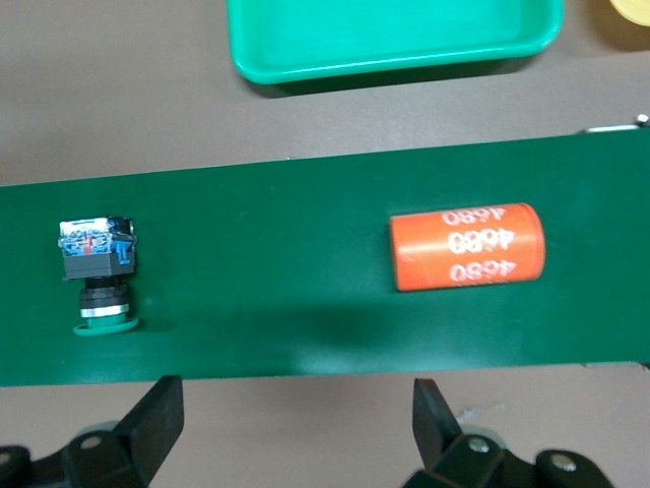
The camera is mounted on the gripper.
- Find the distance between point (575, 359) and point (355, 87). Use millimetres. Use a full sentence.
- The direct distance between point (575, 359) and point (355, 87) works out to 258mm.
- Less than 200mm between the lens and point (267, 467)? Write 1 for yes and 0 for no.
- 0
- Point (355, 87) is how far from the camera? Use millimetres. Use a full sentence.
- In camera coordinates, point (355, 87) has a depth of 327mm.
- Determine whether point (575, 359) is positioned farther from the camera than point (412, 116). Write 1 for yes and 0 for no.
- 0
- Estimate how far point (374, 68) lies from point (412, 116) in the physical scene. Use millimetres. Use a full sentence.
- Between point (412, 116) and point (374, 68), the distance is 50mm.
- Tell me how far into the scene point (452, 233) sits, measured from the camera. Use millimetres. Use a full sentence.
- Point (452, 233) sits 229mm from the camera.
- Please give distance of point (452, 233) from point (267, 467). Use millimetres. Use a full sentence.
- Measured in 3D, the distance from point (452, 233) to point (267, 467) is 272mm.
